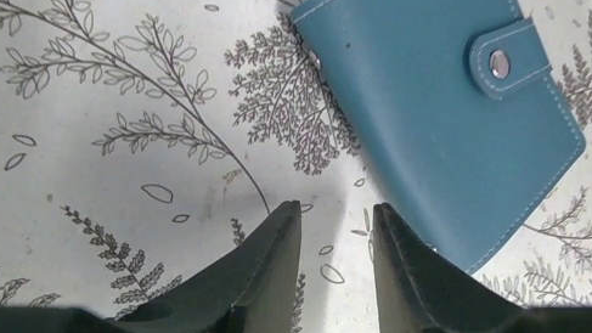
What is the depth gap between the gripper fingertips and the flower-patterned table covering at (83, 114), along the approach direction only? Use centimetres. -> Something like 0.8 centimetres.
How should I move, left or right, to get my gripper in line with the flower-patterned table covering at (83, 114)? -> Left, as far as I can tell.
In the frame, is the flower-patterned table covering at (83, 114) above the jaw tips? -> Yes.
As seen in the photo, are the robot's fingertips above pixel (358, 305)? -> Yes.
